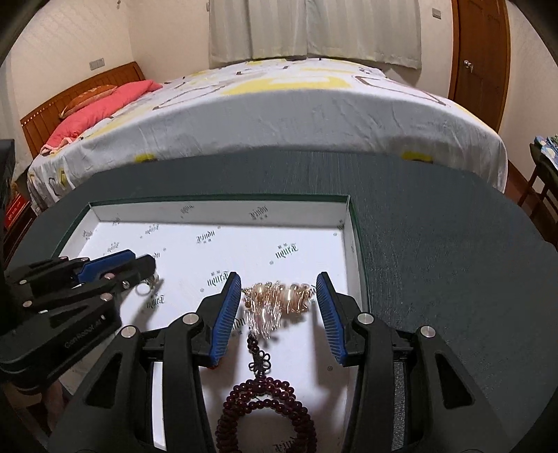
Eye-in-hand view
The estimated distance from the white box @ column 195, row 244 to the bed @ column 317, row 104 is 29 centimeters.
